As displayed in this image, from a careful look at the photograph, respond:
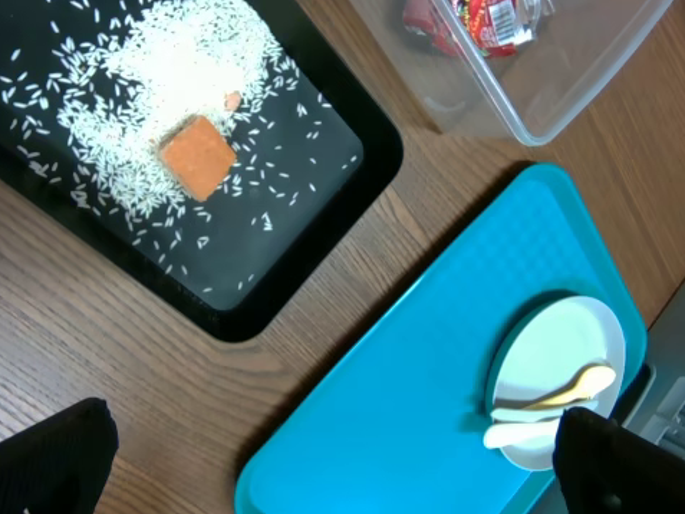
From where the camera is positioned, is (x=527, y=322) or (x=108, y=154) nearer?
(x=108, y=154)

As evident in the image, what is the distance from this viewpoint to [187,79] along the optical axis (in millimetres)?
294

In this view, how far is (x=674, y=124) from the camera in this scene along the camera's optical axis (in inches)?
19.95

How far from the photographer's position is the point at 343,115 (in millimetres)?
340

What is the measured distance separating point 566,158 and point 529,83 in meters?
0.118

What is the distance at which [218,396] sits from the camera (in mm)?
344

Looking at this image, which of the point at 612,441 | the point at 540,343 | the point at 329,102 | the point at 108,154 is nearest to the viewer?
the point at 612,441

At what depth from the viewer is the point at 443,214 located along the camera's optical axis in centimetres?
40.0

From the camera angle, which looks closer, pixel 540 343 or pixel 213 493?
pixel 213 493

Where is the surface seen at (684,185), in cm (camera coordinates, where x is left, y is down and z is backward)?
(-39.1, -8.1, -53.3)

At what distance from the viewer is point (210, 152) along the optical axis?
287 millimetres

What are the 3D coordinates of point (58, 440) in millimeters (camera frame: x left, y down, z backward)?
(47, 30, -76)

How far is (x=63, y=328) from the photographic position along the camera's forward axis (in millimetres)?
292

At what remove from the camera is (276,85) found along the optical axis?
0.318 meters

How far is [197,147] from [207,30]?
0.254 ft

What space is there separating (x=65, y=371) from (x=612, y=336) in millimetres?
508

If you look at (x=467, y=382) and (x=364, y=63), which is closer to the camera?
(x=364, y=63)

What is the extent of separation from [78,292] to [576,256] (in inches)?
17.42

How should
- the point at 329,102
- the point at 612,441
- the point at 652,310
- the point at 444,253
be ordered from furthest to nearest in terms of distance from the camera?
the point at 652,310 > the point at 444,253 > the point at 329,102 > the point at 612,441

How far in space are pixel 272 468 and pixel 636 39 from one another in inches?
16.26

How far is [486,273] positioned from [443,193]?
8.8 centimetres

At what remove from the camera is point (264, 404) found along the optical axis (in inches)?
14.22

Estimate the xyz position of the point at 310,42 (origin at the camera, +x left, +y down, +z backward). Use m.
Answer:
(0.021, -0.141, -0.306)
